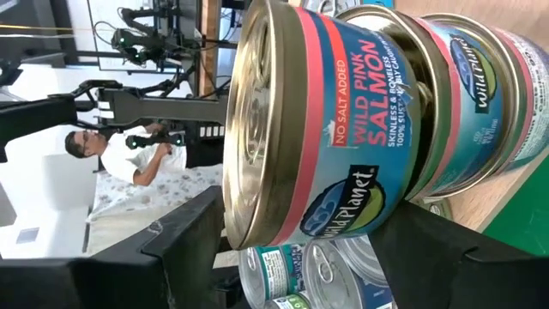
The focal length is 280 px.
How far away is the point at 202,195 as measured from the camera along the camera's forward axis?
0.311ft

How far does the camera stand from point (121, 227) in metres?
3.007

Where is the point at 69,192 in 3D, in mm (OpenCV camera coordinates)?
(-2508, 490, 3399)

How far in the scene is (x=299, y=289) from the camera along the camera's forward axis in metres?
0.311

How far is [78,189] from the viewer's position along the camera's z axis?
3.419 meters

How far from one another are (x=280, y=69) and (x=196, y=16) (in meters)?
1.660

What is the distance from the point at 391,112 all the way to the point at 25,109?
0.458 metres

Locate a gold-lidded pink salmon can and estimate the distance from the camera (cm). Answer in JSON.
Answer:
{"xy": [344, 129], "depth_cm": 7.0}

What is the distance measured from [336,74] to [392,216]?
0.153ft

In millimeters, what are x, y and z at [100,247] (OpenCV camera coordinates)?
(-1765, 972, 2836)

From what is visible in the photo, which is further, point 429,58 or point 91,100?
point 91,100

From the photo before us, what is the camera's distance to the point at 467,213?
0.525ft

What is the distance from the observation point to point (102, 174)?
3401 millimetres

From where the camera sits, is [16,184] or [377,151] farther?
[16,184]

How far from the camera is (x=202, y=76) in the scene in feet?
5.135

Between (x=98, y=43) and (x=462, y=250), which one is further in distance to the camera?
(x=98, y=43)

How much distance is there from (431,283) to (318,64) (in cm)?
6.1

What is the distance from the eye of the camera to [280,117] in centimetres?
6.4
